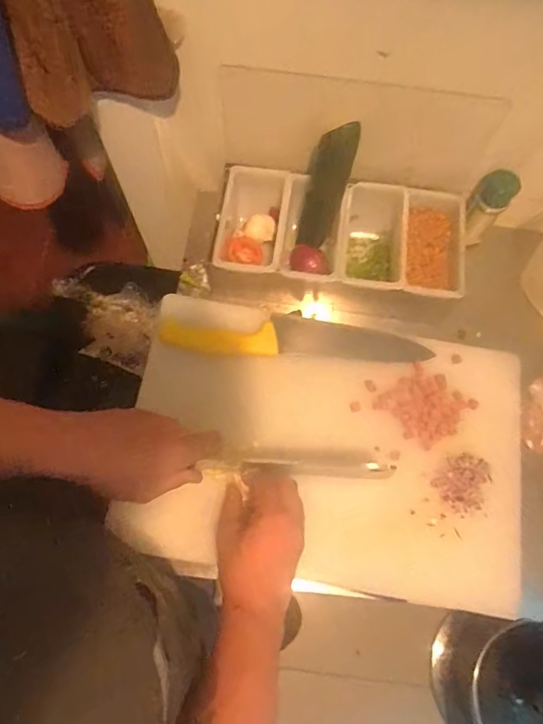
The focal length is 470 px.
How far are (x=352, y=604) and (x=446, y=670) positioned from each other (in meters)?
0.243

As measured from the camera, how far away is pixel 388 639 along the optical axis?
1.144 metres

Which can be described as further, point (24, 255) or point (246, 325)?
point (24, 255)

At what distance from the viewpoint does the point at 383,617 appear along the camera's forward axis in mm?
1163

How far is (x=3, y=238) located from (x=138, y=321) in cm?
101.5

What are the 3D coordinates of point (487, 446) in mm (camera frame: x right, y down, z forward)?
(245, 96, 531)

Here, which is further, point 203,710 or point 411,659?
point 411,659

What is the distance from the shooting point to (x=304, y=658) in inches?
45.46

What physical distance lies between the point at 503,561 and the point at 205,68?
1.942 feet

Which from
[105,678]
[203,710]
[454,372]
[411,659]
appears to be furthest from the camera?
[411,659]

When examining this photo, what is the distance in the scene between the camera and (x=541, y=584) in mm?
507

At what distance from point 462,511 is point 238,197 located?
0.449 meters

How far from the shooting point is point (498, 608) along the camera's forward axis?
486 mm

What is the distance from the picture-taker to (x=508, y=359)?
554 millimetres

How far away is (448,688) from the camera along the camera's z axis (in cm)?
106.0

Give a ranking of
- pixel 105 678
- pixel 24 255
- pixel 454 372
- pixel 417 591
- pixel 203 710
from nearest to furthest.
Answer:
pixel 105 678
pixel 203 710
pixel 417 591
pixel 454 372
pixel 24 255

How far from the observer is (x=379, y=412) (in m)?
0.545

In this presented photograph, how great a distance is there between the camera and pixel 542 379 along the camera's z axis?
544mm

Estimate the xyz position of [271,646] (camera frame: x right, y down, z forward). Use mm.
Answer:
(0, 221, 364)

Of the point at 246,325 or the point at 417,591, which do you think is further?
the point at 246,325

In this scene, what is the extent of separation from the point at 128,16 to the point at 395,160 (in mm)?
311

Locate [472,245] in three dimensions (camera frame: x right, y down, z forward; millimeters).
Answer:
(266, -155, 621)

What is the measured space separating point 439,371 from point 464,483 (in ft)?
0.424
